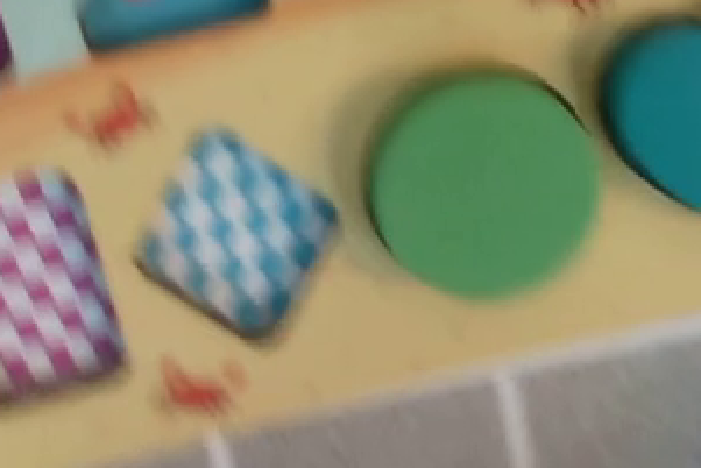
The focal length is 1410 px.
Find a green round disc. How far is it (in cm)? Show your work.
Location: (487, 182)
Edges: (366, 183), (597, 183)
Size in pixels = 597 - 366 = 231 px
True size ≈ 3.4 cm
Distance from the camera = focal length × true size / size in pixels = 1410 × 3.4 / 231 = 20.8 cm
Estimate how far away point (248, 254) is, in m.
0.213
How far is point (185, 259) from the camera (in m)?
0.213
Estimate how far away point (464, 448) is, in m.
0.226
